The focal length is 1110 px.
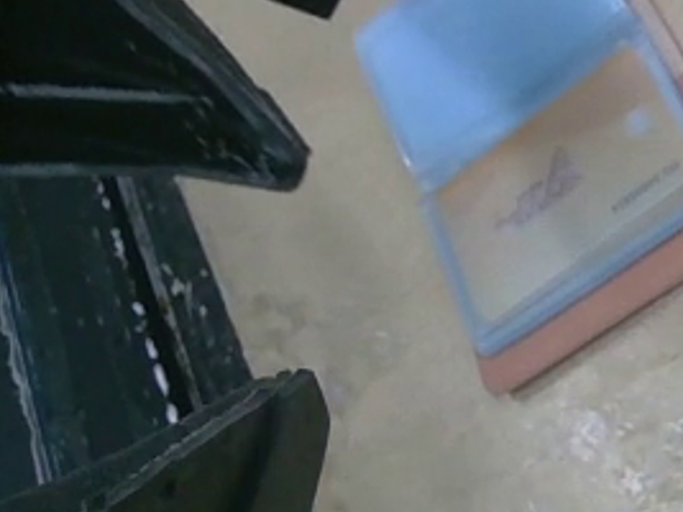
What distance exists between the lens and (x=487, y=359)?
358mm

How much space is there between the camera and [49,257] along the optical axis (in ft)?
1.726

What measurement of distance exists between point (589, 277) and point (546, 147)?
1.89 inches

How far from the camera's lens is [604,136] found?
34.3 cm

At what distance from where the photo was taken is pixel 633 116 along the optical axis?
33.8cm

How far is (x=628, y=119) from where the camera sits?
339 millimetres

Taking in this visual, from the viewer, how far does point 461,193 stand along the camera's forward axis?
14.71 inches

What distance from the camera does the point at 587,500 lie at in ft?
1.069

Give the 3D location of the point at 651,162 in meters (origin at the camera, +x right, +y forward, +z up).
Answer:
(0.093, 0.329, 0.028)

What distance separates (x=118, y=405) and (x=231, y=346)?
5.5cm

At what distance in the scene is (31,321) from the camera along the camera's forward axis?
518 mm

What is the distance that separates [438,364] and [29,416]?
19.6 centimetres

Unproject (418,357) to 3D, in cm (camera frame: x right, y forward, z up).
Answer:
(2.7, 38.2, -3.3)

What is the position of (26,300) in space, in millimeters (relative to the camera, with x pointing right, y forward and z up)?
(-128, 526, -17)

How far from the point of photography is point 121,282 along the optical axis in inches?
19.35

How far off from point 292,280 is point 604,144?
139 mm
